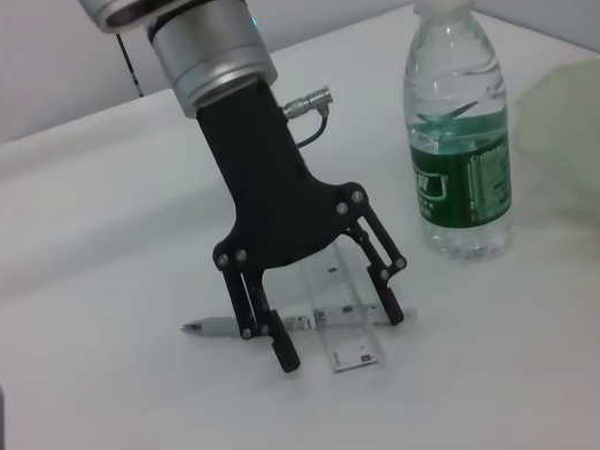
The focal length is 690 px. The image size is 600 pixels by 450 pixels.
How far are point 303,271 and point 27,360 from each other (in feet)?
0.626

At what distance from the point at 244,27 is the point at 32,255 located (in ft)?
1.092

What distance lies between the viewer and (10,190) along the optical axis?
69.2 cm

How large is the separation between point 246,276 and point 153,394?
107mm

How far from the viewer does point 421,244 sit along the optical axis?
470mm

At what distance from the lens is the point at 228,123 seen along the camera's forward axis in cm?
33.6

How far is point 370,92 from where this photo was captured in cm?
70.0

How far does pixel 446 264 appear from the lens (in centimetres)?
44.7

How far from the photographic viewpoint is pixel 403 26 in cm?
83.9

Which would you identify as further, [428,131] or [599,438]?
[428,131]

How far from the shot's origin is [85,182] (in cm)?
66.9

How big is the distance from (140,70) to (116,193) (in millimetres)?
267

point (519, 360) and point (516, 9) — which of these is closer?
point (519, 360)

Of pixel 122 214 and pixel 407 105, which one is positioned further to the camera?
pixel 122 214

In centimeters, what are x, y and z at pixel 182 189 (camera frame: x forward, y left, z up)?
(61.5, 10.4, 3.1)

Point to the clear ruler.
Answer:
(340, 320)

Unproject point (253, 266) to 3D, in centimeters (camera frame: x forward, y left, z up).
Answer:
(35.4, 2.4, -2.1)

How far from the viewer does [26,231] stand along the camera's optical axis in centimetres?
61.3
